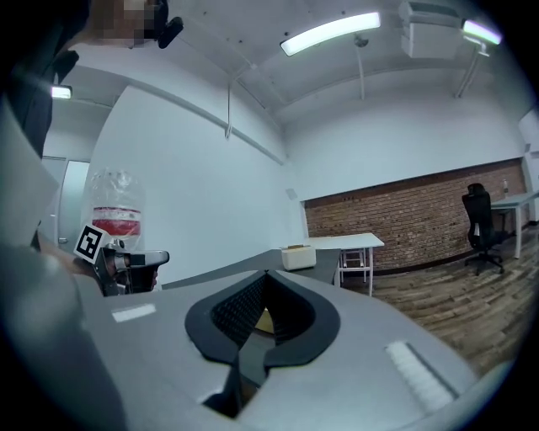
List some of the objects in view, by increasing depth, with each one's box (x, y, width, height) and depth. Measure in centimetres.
1. white box: [281, 245, 35, 26], 71.3 cm
2. white table: [306, 233, 79, 63], 120.2 cm

